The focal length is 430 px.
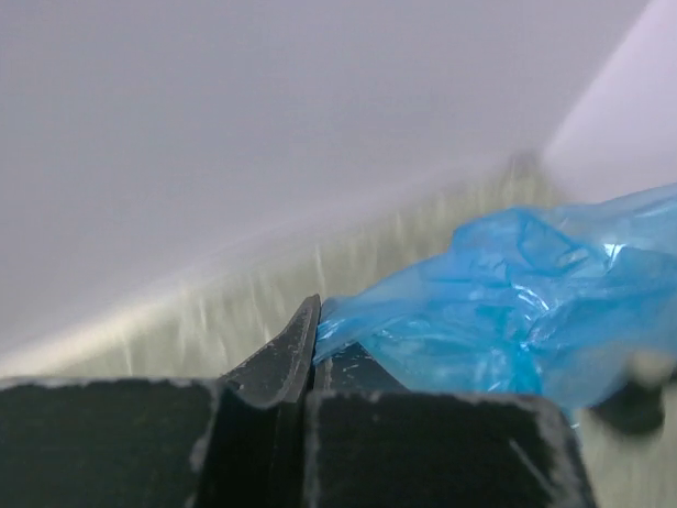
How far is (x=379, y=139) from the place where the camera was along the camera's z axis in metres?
0.560

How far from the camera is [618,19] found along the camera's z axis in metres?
0.602

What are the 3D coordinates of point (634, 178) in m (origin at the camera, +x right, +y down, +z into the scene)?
(0.496, -0.126, 0.711)

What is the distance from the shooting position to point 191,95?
1.207 feet

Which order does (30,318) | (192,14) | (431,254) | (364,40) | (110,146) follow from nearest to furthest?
(192,14) → (110,146) → (364,40) → (30,318) → (431,254)

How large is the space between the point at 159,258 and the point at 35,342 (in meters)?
0.179

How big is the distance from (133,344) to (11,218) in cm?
24.3

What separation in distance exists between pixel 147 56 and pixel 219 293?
36.1 centimetres

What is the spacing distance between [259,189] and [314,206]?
11.3 centimetres

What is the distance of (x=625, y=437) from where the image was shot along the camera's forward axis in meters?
0.563

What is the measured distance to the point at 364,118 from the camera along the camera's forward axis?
51.3 centimetres

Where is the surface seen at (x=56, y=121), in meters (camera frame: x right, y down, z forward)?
(-0.214, -0.100, 0.324)

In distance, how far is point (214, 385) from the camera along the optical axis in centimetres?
3.6

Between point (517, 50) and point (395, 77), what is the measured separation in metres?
0.192

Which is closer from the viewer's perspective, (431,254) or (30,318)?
(30,318)

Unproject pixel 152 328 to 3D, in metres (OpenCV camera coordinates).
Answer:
(-0.250, 0.099, 0.574)

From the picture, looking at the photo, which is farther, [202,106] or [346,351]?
[202,106]

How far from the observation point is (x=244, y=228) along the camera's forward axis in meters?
0.563

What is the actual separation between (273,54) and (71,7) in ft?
0.511

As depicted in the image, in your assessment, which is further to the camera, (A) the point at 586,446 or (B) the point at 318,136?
(A) the point at 586,446

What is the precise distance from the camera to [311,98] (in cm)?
44.4

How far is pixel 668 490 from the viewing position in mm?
542

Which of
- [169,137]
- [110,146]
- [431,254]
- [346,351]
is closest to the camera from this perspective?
[346,351]
